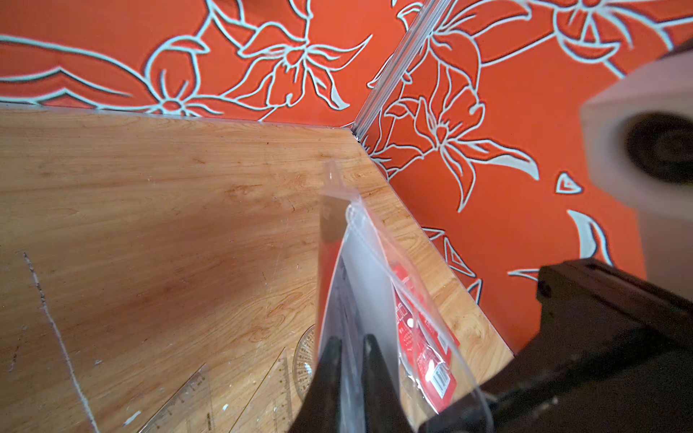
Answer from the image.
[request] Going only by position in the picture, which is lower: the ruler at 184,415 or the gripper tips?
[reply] The ruler at 184,415 is lower in the picture.
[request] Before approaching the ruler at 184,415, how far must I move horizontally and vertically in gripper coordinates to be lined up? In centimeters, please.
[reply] Go 14.5 cm left and 15.7 cm down.
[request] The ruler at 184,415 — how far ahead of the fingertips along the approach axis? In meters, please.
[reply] Approx. 0.050 m.
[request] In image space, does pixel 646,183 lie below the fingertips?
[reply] No.
